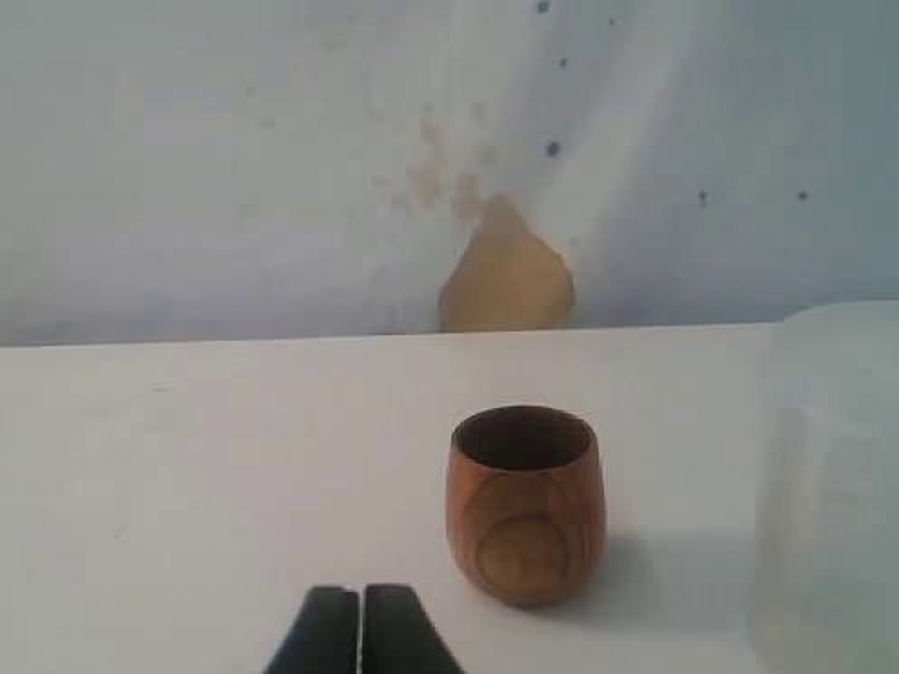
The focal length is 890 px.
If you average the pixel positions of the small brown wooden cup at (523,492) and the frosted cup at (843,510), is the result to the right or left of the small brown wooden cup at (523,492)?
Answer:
Right
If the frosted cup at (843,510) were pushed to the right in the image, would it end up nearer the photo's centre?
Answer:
No
